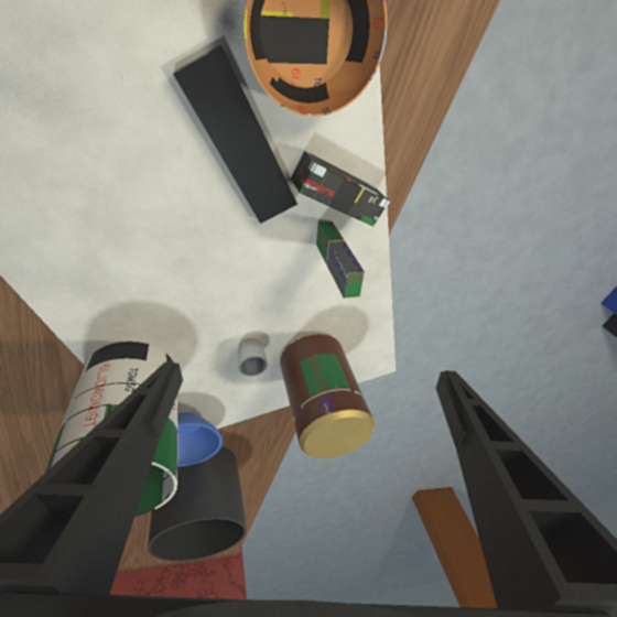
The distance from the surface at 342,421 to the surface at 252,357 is 12.6cm.
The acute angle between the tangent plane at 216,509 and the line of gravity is 1°.
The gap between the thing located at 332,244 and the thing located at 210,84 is 3.0cm.
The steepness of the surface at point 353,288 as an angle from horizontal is 0°.
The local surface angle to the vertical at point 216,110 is 90°.
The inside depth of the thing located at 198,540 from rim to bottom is 8.9cm.
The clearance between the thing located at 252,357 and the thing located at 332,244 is 12.1cm.
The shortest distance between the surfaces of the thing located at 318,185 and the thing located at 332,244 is 1.8cm.
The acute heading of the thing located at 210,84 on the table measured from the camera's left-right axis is 67°.
